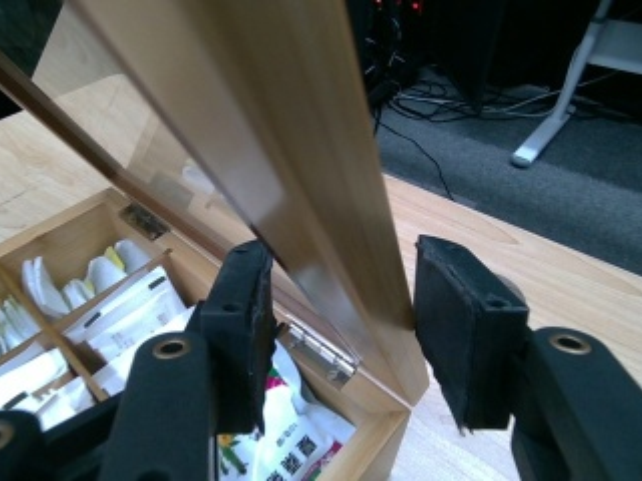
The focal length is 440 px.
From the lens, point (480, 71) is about 1.53 m away.
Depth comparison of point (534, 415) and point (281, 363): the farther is point (281, 363).
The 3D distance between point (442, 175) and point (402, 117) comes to 0.41 m.
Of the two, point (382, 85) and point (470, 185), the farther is point (382, 85).
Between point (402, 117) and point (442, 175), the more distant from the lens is point (402, 117).
